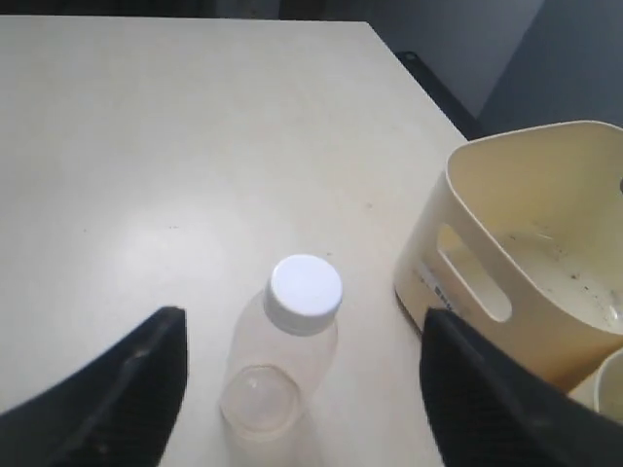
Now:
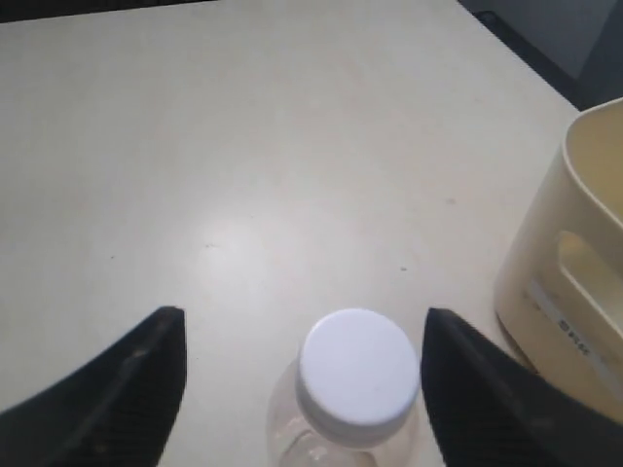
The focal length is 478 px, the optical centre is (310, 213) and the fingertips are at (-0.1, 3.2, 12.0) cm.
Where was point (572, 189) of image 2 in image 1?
[449, 196]
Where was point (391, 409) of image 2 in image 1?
[324, 308]
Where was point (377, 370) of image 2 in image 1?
[316, 288]
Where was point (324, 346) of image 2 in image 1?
[286, 275]
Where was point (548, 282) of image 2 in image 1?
[429, 261]
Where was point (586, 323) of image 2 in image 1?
[451, 288]
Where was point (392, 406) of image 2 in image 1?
[325, 306]
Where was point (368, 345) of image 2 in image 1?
[311, 274]
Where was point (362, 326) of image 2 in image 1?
[308, 264]
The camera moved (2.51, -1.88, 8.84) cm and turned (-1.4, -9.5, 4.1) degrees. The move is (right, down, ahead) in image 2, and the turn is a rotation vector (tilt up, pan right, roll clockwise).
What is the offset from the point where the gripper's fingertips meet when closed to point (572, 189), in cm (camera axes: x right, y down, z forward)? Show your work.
In image 1: (449, 196)
Lens distortion: small
Without the rotation = (449, 196) rotated by (1.4, 9.5, -4.1) degrees = (538, 169)
Disparity in x = 538 - 572 = -34 px
Pixels from centre = 538 - 310 = 228 px
Depth = (focal length * move right - pixels from centre * move ahead) / disparity = (478 * 2.51 - 228 * 8.84) / (-34) = (1199.78 - 2015.52) / (-34) = -815.74 / (-34) = 24.0 cm
Right of the camera = (x - centre x) * depth / focal length = (572 - 310) * 24.0 / 478 = 13.2 cm
Down from the camera = (y - centre y) * depth / focal length = (189 - 213) * 24.0 / 478 = -1.2 cm
Offset = (right, down, depth) - fingertips = (13.2, -1.2, 24.0) - (-0.1, 3.2, 12.0) = (13.3, -4.4, 12.0) cm
Between the fingers? no
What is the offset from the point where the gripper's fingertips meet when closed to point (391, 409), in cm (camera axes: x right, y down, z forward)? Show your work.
In image 1: (324, 308)
Lens distortion: small
Without the rotation = (324, 308) rotated by (1.4, 9.5, -4.1) degrees = (411, 294)
Disparity in y = 294 - 409 = -115 px
Pixels from centre = 294 - 213 = 81 px
Depth = (focal length * move down - pixels from centre * move ahead) / disparity = (478 * (-1.88) - 81 * 8.84) / (-115) = (-898.64 - 716.04) / (-115) = -1614.68 / (-115) = 14.0 cm
Right of the camera = (x - centre x) * depth / focal length = (391 - 310) * 14.0 / 478 = 2.4 cm
Down from the camera = (y - centre y) * depth / focal length = (409 - 213) * 14.0 / 478 = 5.7 cm
Offset = (right, down, depth) - fingertips = (2.4, 5.7, 14.0) - (-0.1, 3.2, 12.0) = (2.5, 2.5, 2.0) cm
Between the fingers? no
